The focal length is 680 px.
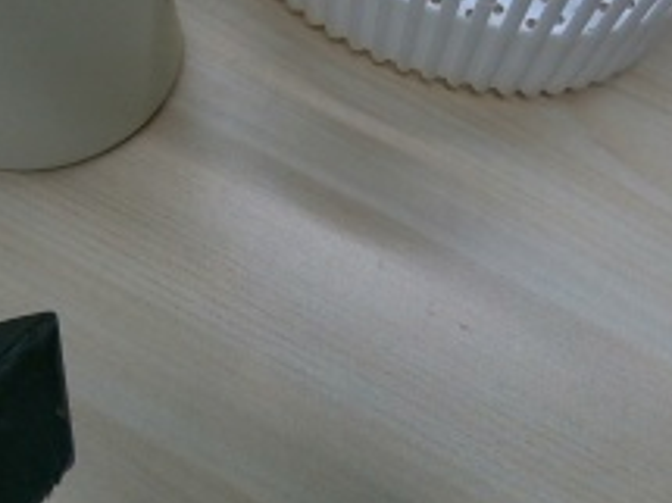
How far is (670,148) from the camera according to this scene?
0.203 metres

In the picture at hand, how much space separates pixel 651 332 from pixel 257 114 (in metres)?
0.124

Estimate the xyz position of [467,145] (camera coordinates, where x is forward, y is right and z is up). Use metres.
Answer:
(0.198, 0.038, 0.030)

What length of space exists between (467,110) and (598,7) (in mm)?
46

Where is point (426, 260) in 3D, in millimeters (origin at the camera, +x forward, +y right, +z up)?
(183, 24, -3)

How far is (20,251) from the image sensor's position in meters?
0.176

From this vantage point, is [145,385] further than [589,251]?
No

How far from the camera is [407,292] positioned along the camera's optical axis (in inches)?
7.05

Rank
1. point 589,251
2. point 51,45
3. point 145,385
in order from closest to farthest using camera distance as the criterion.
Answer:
point 51,45
point 145,385
point 589,251

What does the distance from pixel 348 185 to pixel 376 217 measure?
1.2 cm

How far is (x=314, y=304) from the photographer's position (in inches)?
6.92

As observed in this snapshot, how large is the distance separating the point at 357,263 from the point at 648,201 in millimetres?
87

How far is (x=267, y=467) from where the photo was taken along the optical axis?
15.9 centimetres

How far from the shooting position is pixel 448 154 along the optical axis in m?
0.197

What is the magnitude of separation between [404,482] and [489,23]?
116mm

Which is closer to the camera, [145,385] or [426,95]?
[145,385]

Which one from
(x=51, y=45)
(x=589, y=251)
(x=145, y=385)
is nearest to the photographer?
(x=51, y=45)

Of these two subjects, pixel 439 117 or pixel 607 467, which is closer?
pixel 607 467

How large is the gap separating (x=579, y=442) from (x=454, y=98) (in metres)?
0.103

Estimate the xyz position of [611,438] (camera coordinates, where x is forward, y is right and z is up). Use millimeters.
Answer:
(167, 69, -47)

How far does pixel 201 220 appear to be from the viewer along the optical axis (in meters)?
0.183

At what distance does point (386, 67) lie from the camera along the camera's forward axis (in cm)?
20.7

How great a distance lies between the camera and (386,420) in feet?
0.542
